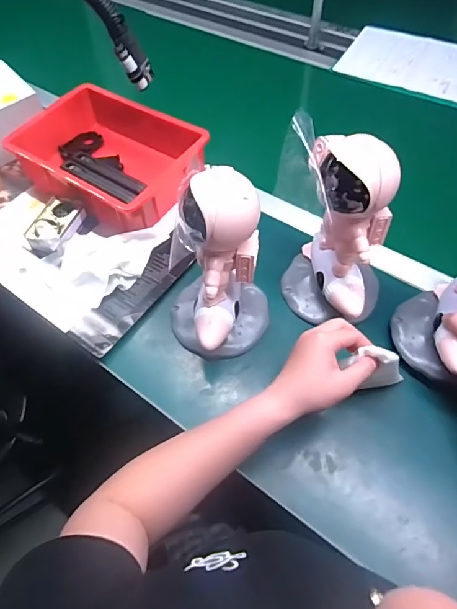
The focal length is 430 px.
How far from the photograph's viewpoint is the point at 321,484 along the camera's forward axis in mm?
480

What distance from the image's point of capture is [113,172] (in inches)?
24.39

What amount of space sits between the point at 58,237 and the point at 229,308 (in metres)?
0.283

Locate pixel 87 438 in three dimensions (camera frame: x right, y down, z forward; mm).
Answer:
(-295, 274, 884)

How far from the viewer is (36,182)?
698 mm

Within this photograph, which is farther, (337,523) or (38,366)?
(38,366)

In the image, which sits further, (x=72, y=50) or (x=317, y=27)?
(x=72, y=50)

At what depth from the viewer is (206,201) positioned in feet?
1.328

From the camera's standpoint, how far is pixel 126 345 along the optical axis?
565 mm

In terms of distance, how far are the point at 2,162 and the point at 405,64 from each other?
2.719ft

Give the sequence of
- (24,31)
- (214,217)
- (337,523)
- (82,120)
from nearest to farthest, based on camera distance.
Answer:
(214,217) → (337,523) → (82,120) → (24,31)

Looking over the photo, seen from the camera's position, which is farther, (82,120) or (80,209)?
(82,120)

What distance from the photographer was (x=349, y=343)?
453 mm

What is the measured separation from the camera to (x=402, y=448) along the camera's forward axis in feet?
1.665

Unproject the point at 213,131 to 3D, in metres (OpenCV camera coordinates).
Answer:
(-0.050, -0.536, 1.280)

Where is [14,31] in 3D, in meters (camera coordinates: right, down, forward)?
(-0.598, -0.760, 1.102)

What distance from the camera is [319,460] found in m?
0.490

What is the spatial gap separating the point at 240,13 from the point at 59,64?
1.827ft

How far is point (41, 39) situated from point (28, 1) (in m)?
0.092

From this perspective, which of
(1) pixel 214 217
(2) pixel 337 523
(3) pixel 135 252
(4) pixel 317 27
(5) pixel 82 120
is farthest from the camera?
(4) pixel 317 27

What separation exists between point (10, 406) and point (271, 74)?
101.4cm

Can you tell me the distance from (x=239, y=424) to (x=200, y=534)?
0.618ft

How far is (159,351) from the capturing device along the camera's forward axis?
56.4 cm
